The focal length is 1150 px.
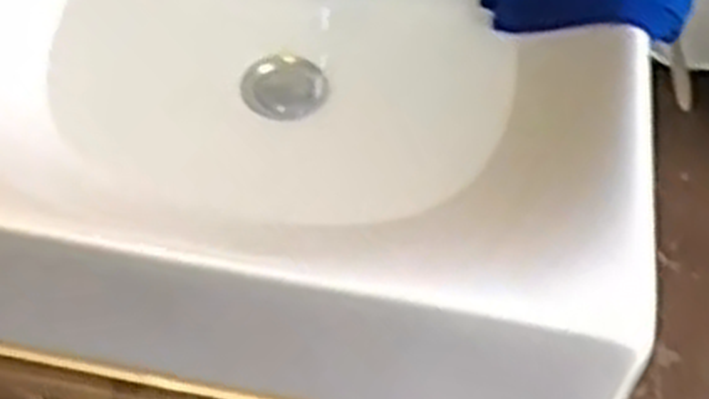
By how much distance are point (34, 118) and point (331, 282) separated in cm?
22.9

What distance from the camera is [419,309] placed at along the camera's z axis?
628mm

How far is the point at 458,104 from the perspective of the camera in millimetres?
804

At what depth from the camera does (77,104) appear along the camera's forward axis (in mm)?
734

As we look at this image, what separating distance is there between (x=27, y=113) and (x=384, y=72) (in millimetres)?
254

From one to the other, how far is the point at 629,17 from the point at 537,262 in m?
0.199

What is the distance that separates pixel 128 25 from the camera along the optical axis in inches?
30.60

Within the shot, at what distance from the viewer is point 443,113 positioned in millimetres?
804

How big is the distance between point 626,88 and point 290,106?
0.225 metres

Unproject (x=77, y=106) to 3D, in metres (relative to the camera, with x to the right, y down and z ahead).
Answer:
(-0.180, -0.061, 0.734)

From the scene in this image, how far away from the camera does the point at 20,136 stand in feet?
2.290

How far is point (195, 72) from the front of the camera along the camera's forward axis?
0.788 meters

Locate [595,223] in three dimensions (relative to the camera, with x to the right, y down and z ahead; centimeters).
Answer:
(13.4, 1.3, 66.4)

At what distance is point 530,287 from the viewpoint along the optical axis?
0.637m

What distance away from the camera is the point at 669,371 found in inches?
29.06

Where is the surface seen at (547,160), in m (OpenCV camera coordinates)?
(0.116, -0.024, 0.713)
